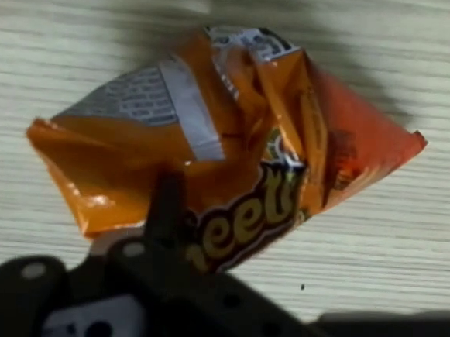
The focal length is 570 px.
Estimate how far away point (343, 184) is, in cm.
16.0
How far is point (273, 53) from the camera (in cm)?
15.8
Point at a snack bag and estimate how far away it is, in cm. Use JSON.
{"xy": [235, 116], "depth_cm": 15.2}
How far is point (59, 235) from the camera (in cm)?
23.0
